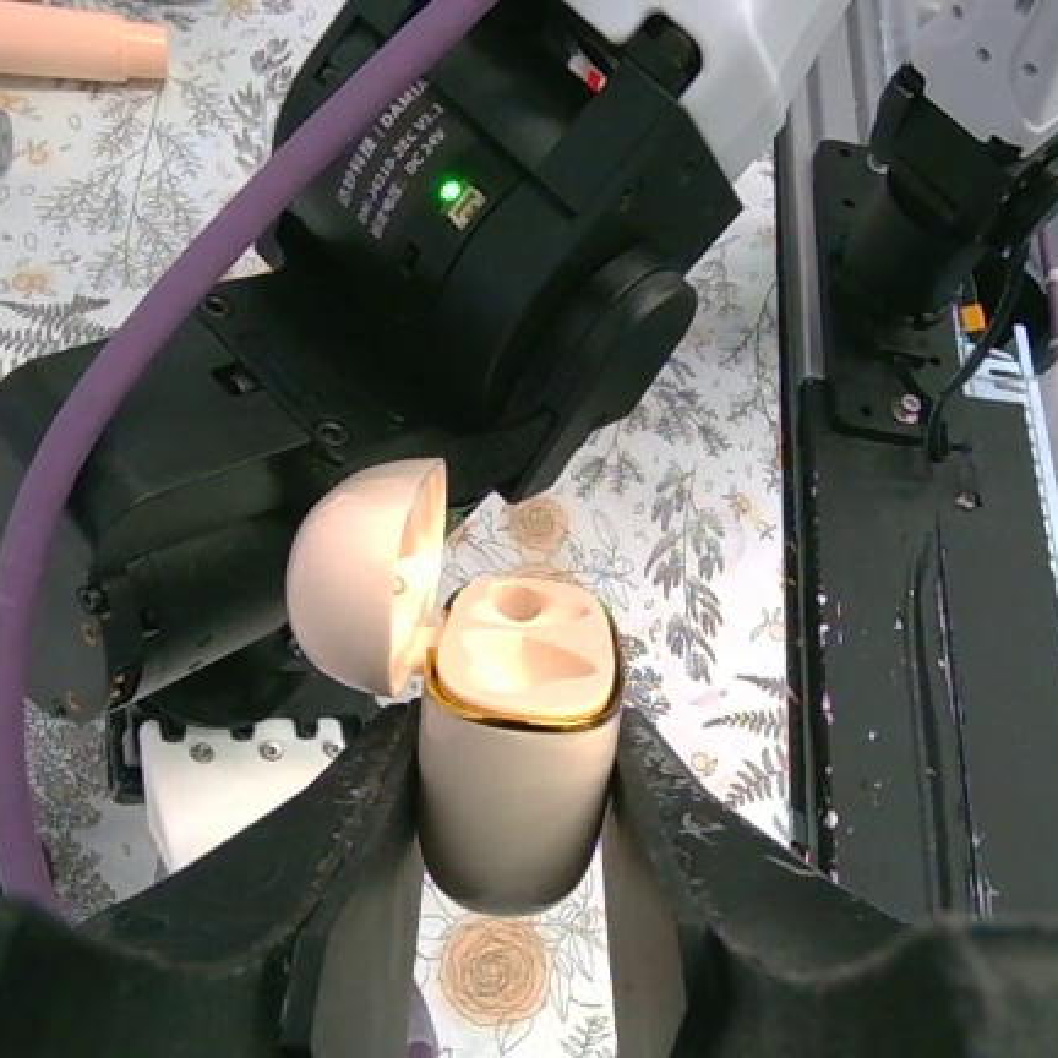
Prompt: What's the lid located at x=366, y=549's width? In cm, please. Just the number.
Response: 1.7

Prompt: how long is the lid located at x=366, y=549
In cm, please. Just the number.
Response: 2.5

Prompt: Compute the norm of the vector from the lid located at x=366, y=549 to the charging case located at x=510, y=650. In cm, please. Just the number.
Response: 1.9

